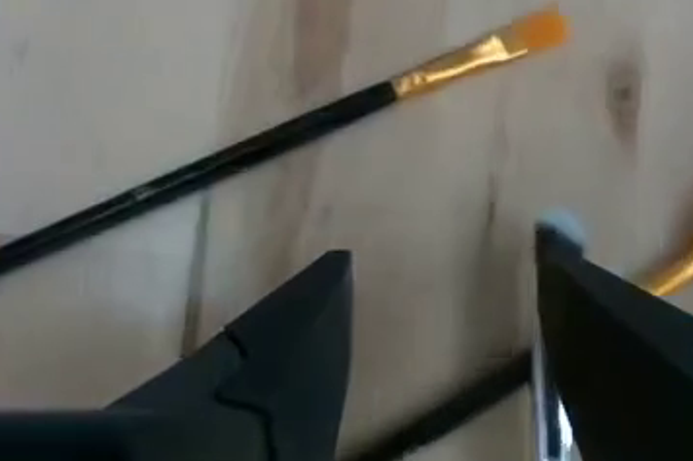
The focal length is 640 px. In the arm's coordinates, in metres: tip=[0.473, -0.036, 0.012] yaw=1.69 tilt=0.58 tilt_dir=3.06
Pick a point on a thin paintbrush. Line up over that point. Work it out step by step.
Thin paintbrush: at (534, 34)
Spot straight below the gripper: (442, 284)
Offset right in the image: about 0.020 m
Offset up in the image: about 0.053 m
Image right, in the arm's axes = (cos(yaw), sin(yaw)) = (cos(1.69), sin(1.69)) = (-0.119, 0.993)
Image up, in the arm's axes = (-sin(yaw), cos(yaw)) = (-0.993, -0.119)
Move = offset right * image right + offset up * image up = 0.020 * (-0.119, 0.993) + 0.053 * (-0.993, -0.119) = (-0.055, 0.014) m
Target = tip + move = (0.473, -0.036) + (-0.055, 0.014) = (0.418, -0.022) m
Distance to move = sqrt((-0.055)^2 + 0.014^2) = 0.057 m
Already lined up (within 0.02 m)? 0.057 >= 0.02, so no
